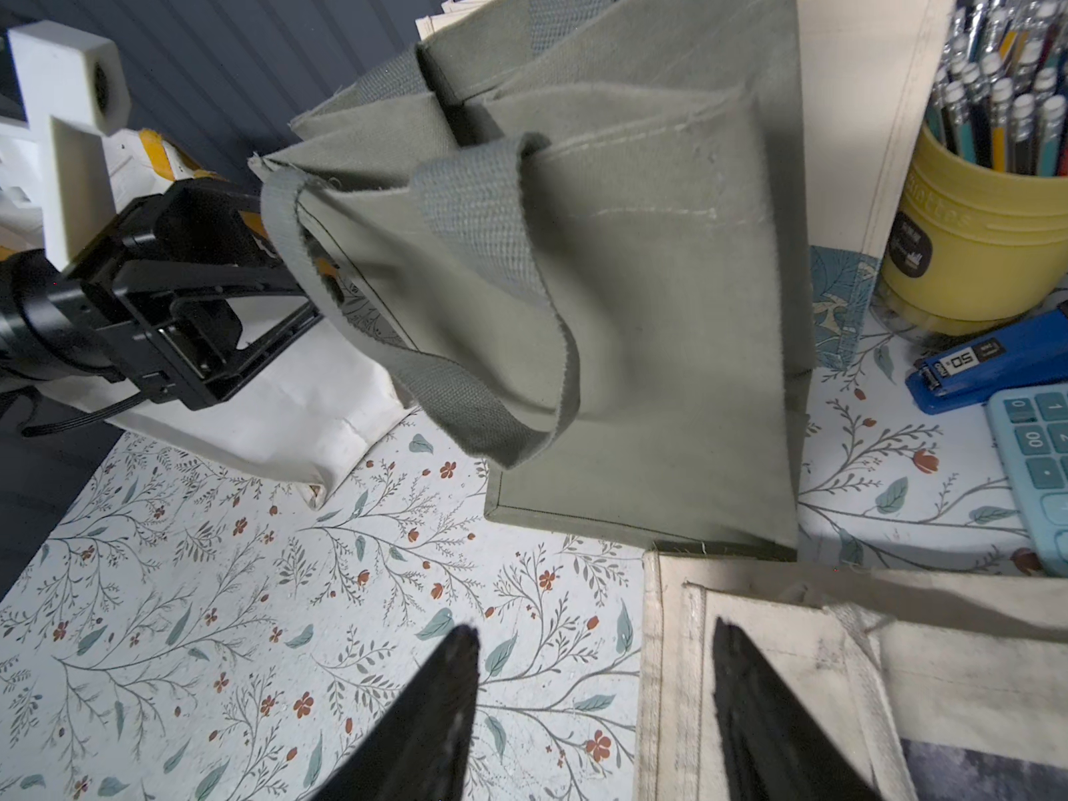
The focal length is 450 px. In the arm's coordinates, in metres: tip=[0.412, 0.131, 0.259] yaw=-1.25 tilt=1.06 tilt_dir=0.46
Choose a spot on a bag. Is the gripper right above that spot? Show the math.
Bag: pixel (616, 198)
Where the gripper would land: (683, 685)
Error right in the picture ≈ 0.011 m, ignoring height (the point only appears left of the landing spot because of the viewpoint)
Error up in the picture ≈ 0.091 m
Picture right, in the arm's axes = (cos(yaw), sin(yaw)) = (cos(-1.25), sin(-1.25)) = (0.315, -0.949)
Picture up, in the arm's axes = (-sin(yaw), cos(yaw)) = (0.949, 0.315)
Move = error right · picture right + error up · picture up = 0.011 · (0.315, -0.949) + 0.091 · (0.949, 0.315) = (0.090, 0.018) m
Target = tip + move = (0.412, 0.131) + (0.090, 0.018) = (0.502, 0.149) m
Distance to move = √(0.090² + 0.018²) = 0.092 m
Lined up (within 0.02 m)? 0.092 ≥ 0.02, so no
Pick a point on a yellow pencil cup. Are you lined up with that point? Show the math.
Yellow pencil cup: pixel (990, 235)
Where the gripper would land: (683, 685)
Error right in the picture ≈ 0.205 m
Error up in the picture ≈ 0.211 m
Picture right, in the arm's axes = (cos(yaw), sin(yaw)) = (cos(-1.25), sin(-1.25)) = (0.315, -0.949)
Picture up, in the arm's axes = (-sin(yaw), cos(yaw)) = (0.949, 0.315)
Move = error right · picture right + error up · picture up = 0.205 · (0.315, -0.949) + 0.211 · (0.949, 0.315) = (0.265, -0.128) m
Target = tip + move = (0.412, 0.131) + (0.265, -0.128) = (0.677, 0.003) m
Distance to move = √(0.265² + (-0.128)²) = 0.294 m
Lined up (within 0.02 m)? 0.294 ≥ 0.02, so no
